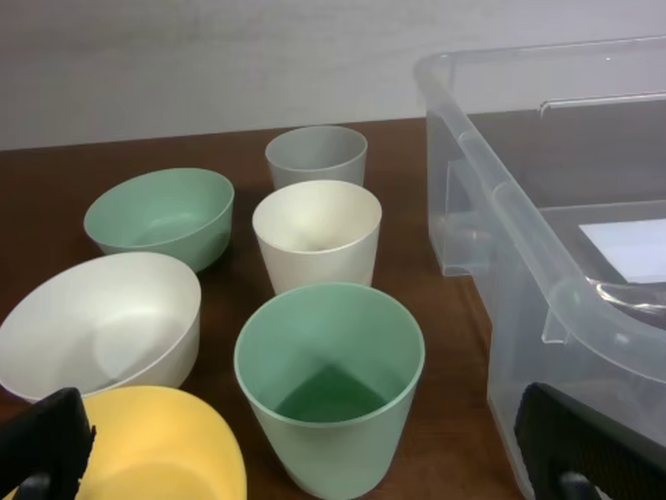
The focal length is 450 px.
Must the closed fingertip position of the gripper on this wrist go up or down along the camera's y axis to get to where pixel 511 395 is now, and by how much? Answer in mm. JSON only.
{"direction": "down", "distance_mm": 37}

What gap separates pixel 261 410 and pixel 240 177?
1.171ft

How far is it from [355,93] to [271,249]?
381 millimetres

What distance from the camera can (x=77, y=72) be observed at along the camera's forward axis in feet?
1.783

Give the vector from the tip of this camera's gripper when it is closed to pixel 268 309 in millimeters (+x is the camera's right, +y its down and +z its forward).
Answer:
(-23, -7, 107)

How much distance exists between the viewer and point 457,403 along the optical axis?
254 millimetres

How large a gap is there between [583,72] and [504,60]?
0.199 feet

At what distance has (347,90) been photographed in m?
0.569

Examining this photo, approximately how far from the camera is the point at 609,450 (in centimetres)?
7.1

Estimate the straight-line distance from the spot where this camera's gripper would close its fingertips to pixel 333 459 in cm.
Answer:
9.7

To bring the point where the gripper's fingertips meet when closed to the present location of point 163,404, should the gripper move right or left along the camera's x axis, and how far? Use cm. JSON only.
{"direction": "left", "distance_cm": 7.6}

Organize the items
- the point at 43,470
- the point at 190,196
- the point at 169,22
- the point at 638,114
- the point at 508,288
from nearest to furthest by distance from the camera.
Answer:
1. the point at 43,470
2. the point at 508,288
3. the point at 638,114
4. the point at 190,196
5. the point at 169,22

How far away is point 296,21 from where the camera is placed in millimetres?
519

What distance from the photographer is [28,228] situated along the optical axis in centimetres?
43.2

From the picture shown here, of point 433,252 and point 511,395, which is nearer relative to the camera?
point 511,395

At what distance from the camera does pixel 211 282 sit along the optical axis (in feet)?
1.148

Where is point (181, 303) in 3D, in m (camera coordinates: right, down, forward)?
(-0.104, 0.037, 0.303)

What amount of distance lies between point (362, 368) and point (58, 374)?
192 millimetres

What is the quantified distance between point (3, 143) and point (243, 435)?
591mm

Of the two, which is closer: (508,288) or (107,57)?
(508,288)

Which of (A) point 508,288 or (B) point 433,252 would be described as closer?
(A) point 508,288

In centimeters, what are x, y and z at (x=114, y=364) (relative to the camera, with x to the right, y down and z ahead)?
(-14.1, 7.4, 28.3)

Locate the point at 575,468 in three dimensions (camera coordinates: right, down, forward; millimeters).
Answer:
(42, 38, 80)

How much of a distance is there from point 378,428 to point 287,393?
77mm

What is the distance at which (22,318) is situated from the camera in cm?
26.3

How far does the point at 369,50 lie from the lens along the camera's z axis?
1.776ft

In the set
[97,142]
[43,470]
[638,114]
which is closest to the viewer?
[43,470]
